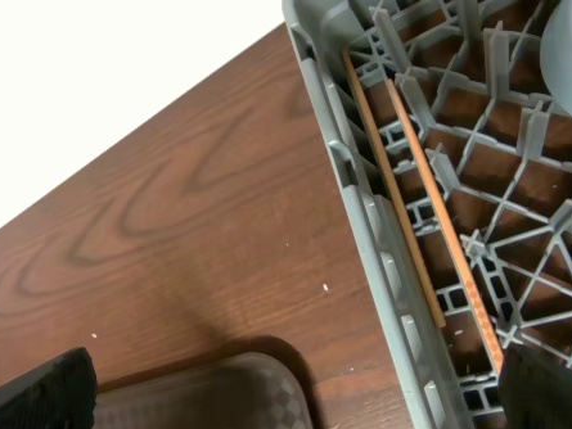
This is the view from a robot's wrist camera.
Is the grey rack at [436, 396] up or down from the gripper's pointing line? down
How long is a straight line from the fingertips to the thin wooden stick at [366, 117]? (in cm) 28.1 cm
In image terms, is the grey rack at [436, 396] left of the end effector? no
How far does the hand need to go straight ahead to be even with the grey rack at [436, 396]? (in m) 0.104 m
